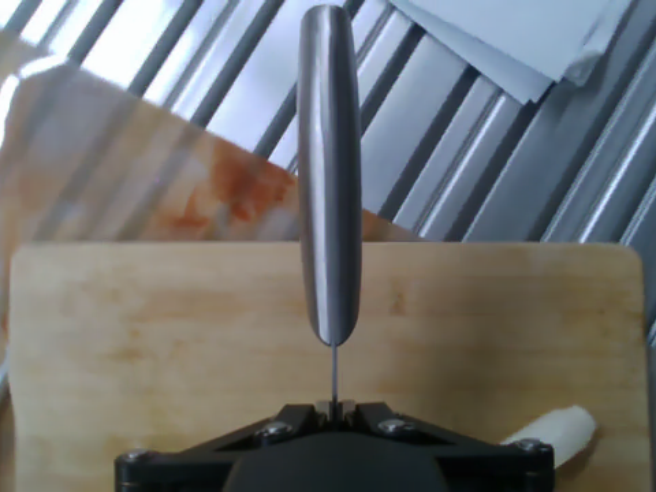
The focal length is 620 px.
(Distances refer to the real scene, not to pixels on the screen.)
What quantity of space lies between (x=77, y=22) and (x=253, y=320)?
0.657ft

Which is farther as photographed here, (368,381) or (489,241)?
(489,241)

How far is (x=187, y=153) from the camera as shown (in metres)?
0.352

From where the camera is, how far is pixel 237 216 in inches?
13.73

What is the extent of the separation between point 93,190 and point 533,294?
0.248 meters

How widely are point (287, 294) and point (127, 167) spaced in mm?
118

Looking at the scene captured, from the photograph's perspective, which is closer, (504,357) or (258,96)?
(504,357)

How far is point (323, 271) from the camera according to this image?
0.531 feet

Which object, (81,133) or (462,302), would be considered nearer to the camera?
(462,302)

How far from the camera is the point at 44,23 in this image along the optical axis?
35.9 centimetres

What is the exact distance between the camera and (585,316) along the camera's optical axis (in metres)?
0.324

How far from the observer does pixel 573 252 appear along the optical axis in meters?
0.327

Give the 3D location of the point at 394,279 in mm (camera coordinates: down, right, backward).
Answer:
(18, 35, -327)

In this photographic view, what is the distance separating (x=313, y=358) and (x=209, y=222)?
9.6 centimetres

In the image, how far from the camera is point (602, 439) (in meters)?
0.320

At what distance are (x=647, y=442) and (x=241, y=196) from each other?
0.254 metres

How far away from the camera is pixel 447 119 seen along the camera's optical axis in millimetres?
354

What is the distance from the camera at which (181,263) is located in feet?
1.078

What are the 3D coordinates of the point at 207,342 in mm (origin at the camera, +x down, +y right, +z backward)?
(50, -63, -325)

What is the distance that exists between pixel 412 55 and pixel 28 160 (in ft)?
0.740

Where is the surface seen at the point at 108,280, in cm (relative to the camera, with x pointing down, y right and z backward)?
(1.8, -11.5, -32.8)
